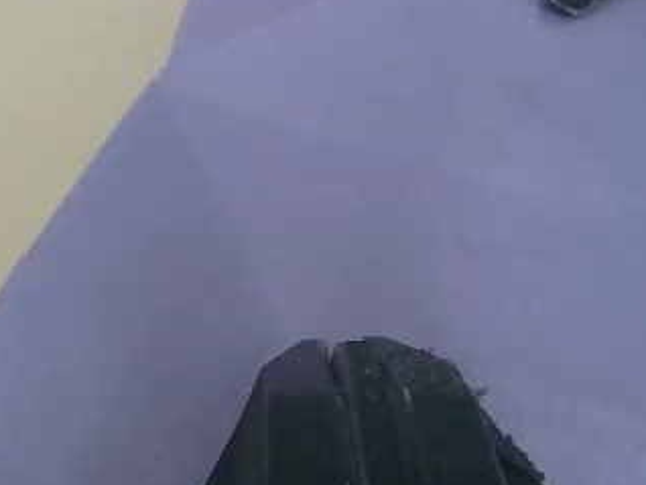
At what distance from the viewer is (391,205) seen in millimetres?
106

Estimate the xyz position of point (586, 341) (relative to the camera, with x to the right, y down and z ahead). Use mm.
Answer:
(32, 12, 99)

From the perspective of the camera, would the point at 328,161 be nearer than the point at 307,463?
No

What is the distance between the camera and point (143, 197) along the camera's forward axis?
0.332 ft

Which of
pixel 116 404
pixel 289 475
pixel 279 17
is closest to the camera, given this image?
pixel 289 475

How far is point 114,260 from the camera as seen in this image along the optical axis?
0.313 ft

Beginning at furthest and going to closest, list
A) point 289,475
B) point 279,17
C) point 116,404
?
point 279,17
point 116,404
point 289,475

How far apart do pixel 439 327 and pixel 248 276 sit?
0.080 ft

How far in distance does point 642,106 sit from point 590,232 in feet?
0.07

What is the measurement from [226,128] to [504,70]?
4.1 cm

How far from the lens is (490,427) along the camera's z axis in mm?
71

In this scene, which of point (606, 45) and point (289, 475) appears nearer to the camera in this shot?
point (289, 475)

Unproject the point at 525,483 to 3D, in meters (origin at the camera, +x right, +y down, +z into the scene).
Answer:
(0.017, 0.020, 0.067)

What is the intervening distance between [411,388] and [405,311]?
0.03m

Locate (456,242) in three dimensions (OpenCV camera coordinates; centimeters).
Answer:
(1.7, 0.0, 10.4)

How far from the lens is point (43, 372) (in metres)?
0.09

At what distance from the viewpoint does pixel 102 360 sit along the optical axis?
88 mm

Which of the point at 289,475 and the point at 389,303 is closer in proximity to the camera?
the point at 289,475

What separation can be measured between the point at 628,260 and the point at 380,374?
0.04 metres

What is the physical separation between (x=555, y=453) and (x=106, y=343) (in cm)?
5.3

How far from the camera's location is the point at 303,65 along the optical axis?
114 mm

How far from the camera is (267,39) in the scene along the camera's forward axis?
11.6 centimetres

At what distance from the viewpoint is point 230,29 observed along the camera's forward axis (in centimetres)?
11.8
